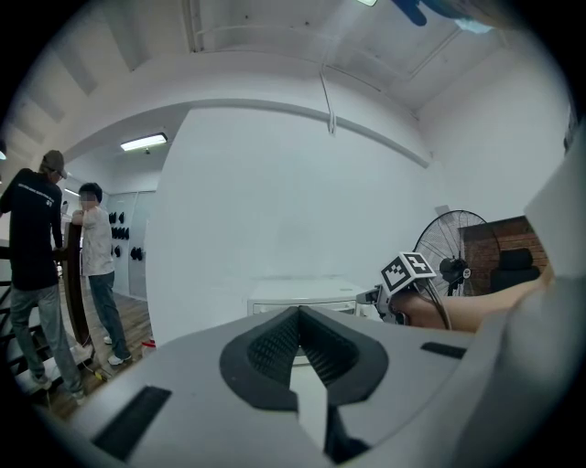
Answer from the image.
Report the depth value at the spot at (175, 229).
The depth is 55.4 cm.

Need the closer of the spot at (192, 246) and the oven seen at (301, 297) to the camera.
Pretty sure it's the oven seen at (301, 297).

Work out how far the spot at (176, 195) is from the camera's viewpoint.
It's about 56.8 cm away.

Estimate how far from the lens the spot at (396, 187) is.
About 88.4 cm from the camera.

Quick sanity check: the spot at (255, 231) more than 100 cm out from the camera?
no

